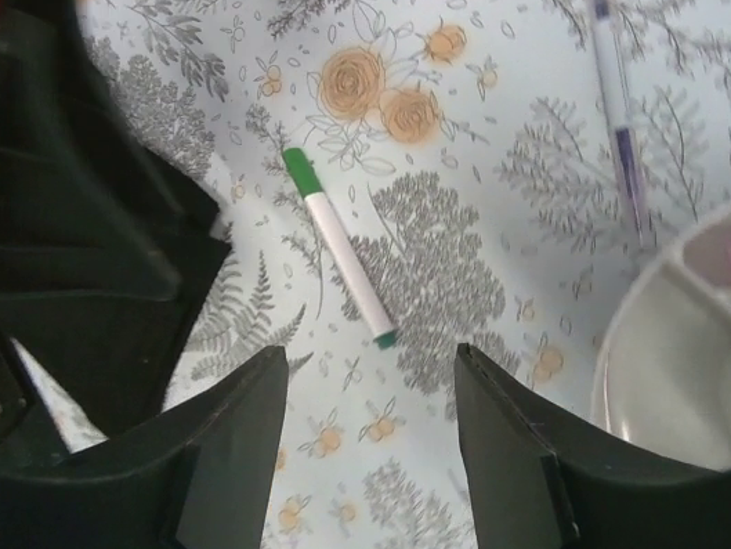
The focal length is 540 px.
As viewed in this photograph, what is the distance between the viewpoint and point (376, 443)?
0.971 feet

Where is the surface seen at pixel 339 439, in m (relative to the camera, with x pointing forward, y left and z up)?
(0.306, 0.015, -0.093)

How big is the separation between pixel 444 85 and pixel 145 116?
0.21 m

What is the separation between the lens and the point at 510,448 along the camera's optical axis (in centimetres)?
8.7

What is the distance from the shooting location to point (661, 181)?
233mm

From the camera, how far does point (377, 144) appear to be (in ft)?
0.96

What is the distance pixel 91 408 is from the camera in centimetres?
37.4

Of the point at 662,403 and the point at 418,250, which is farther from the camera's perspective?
the point at 418,250

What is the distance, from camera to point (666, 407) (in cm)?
21.7

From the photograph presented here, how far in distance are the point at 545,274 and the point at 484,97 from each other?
0.300 feet

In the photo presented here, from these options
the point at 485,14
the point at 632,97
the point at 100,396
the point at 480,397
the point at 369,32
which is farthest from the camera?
the point at 100,396

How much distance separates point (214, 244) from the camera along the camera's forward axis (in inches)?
12.86

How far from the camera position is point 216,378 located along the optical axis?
34.3 centimetres

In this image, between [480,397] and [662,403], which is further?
[662,403]

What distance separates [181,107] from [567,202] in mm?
245

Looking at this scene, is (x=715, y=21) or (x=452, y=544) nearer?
(x=715, y=21)

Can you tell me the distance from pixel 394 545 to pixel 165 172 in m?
0.26

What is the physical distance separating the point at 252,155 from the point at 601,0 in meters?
0.20

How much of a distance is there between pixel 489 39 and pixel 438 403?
18.3cm

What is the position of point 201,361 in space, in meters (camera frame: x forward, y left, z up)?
(0.349, 0.105, -0.056)

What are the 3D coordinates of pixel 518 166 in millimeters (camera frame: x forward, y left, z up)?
(260, -73, 52)

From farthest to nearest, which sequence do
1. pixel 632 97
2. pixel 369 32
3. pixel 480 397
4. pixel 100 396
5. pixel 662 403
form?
pixel 100 396 > pixel 369 32 > pixel 632 97 > pixel 662 403 > pixel 480 397

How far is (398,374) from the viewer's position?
0.29m
